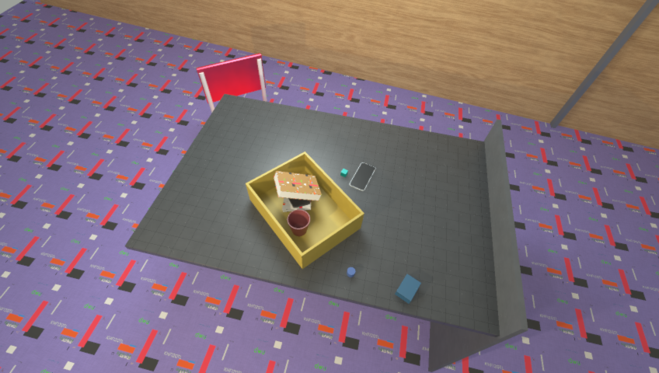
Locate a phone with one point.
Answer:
[362, 176]

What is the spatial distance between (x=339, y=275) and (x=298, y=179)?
0.418 meters

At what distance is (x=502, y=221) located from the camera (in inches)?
51.78

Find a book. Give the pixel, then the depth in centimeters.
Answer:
(297, 186), 132.3 centimeters

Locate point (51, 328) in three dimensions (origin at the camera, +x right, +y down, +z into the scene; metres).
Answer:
(-1.622, 0.828, 1.910)

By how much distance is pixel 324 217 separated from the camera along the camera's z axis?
1.401m

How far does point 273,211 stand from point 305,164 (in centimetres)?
26.9

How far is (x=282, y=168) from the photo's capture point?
4.660 feet

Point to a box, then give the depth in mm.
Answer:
[408,288], 1200 mm

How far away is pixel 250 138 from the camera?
1.656 meters

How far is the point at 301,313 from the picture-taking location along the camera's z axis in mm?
2016

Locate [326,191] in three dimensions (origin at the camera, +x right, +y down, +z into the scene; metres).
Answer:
(-0.016, 0.023, 1.467)

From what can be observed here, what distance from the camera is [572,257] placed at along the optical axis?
231.5 cm

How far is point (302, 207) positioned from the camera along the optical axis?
1.330 metres

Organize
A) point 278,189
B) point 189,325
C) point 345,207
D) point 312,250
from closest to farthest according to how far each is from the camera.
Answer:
point 312,250 < point 278,189 < point 345,207 < point 189,325

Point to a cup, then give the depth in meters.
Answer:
(298, 221), 1.367 meters

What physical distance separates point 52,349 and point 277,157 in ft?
5.593

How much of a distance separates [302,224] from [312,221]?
0.043 metres

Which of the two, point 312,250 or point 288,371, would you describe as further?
point 288,371

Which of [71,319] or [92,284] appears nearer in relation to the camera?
[71,319]

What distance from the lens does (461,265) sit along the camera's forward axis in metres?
1.300
